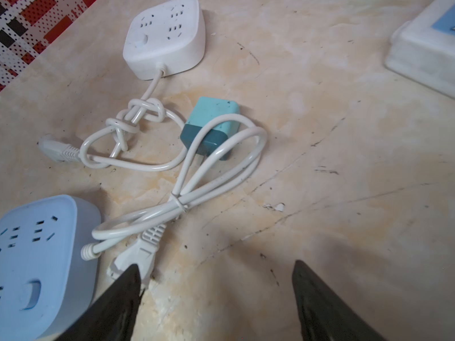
**After img = np.fliplr(img), which side of the white power strip seen at (437, 44) is the teal adapter seen at (210, 108) on, left or right?**
right

**If a spotlight sweeping sideways lit the white power strip seen at (437, 44) first and then the teal adapter seen at (210, 108), which way was it moving, right or left?**
left

